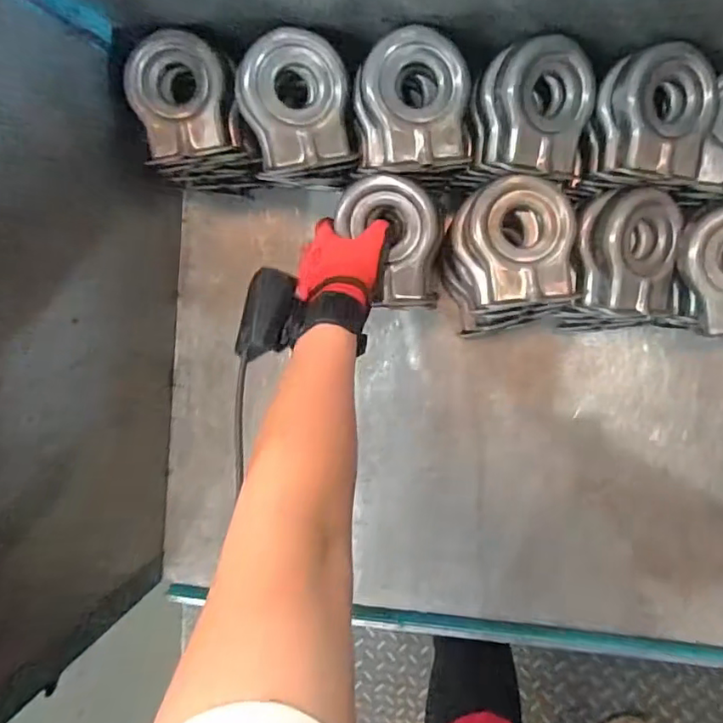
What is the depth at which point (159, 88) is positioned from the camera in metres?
0.544

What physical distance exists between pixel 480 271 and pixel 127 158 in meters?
0.406

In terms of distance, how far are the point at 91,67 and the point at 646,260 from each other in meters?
0.579

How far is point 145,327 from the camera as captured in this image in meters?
0.689

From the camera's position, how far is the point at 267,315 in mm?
412

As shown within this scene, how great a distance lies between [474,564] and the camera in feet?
2.261

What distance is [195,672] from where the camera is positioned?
0.819ft

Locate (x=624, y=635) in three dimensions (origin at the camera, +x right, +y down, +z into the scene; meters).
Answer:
(0.314, 0.318, 0.665)

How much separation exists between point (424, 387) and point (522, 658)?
0.648 meters

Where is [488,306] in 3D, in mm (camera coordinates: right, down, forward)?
(123, -54, 515)

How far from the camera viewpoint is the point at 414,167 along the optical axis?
49.7 centimetres

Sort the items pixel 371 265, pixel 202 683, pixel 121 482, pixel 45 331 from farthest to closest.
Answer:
pixel 121 482 > pixel 45 331 > pixel 371 265 > pixel 202 683

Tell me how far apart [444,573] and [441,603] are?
0.113 ft

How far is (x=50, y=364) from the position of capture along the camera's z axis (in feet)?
1.809

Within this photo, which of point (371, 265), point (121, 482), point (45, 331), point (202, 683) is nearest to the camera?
point (202, 683)

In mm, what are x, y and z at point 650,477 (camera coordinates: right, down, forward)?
(341, 134, 638)

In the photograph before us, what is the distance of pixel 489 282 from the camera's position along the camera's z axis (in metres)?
0.512

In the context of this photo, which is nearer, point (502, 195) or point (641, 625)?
point (502, 195)

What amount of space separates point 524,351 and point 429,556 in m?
0.271

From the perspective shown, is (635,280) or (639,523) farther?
(639,523)

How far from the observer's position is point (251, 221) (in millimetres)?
707

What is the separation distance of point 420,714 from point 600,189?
0.583 m
